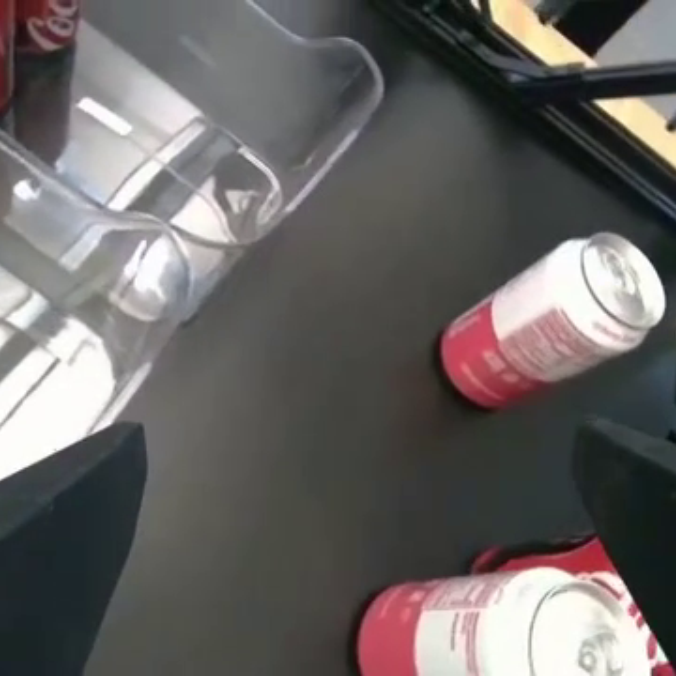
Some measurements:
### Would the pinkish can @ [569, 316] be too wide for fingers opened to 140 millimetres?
nope

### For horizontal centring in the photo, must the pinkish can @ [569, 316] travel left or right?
left

